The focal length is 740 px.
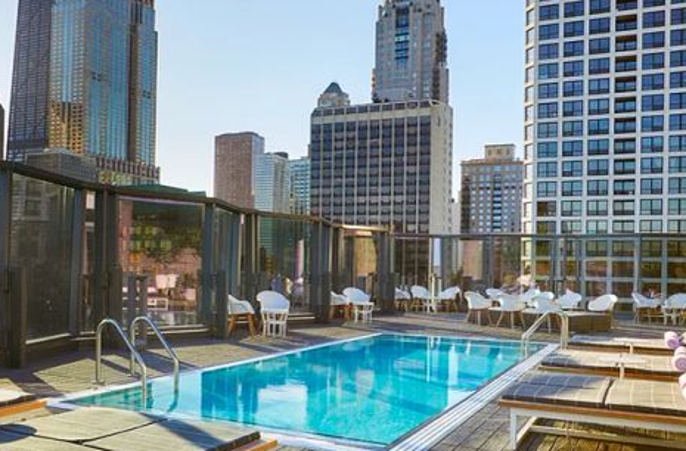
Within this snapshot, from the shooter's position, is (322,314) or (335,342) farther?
(322,314)

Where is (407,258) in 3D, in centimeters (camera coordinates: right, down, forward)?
(163, 83, 1877)

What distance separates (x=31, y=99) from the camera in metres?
66.6

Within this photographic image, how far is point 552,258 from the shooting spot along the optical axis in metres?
16.9

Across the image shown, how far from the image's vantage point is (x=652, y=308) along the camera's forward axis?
16.5m

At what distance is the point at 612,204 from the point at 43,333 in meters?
57.4

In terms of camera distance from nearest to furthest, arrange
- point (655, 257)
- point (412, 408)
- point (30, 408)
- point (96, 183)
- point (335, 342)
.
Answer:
point (30, 408), point (412, 408), point (96, 183), point (335, 342), point (655, 257)

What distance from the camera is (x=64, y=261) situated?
29.1 feet

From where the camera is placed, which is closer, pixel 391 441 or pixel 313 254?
pixel 391 441

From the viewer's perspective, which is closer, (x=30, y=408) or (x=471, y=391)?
(x=30, y=408)

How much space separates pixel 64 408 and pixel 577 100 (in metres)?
59.7

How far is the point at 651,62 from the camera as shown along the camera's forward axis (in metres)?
58.3

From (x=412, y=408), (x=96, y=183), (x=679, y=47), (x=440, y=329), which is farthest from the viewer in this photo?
(x=679, y=47)

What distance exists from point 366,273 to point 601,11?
50329 millimetres

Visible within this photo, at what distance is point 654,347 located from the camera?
7.39 metres

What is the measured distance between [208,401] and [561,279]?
11649 mm

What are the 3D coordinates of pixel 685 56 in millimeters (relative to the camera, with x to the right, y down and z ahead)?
(26017, -12851, 56757)

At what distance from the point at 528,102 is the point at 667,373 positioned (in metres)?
59.8

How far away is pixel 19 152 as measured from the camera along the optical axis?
187 feet

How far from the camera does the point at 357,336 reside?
11921 mm

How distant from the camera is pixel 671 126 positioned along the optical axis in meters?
57.9

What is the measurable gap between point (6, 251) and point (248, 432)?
5.14 meters

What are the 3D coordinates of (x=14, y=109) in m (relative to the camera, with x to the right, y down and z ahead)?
(-29.28, -10.30, 65.61)
